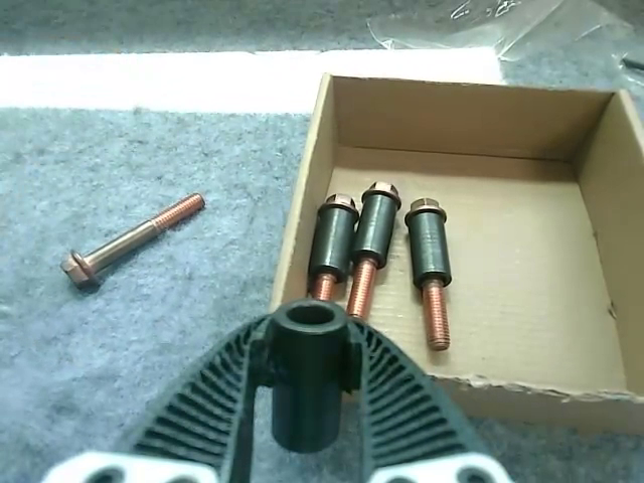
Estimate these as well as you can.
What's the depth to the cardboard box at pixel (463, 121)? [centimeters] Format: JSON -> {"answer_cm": 25}
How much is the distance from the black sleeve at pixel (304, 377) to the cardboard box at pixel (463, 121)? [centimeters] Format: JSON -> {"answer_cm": 19}
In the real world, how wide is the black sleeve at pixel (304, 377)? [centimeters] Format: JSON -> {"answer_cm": 2}
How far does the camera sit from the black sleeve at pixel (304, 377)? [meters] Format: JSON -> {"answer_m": 0.12}
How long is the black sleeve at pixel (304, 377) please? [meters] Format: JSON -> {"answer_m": 0.04}
